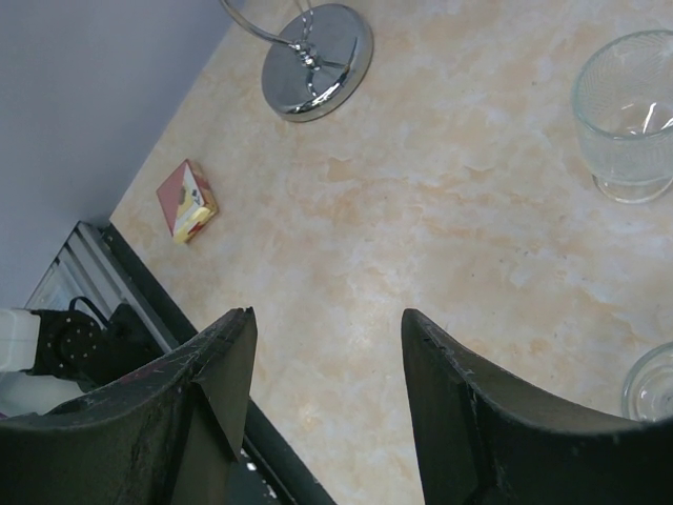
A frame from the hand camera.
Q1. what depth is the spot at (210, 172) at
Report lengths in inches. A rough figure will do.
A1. About 23 in.

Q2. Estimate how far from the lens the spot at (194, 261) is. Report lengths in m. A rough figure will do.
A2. About 0.56 m.

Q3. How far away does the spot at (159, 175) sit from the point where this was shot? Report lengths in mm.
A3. About 650 mm.

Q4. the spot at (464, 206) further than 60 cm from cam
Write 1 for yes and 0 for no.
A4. 0

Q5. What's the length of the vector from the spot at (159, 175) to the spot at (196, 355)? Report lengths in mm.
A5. About 608 mm.

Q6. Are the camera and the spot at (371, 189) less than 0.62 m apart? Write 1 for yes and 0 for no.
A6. 1

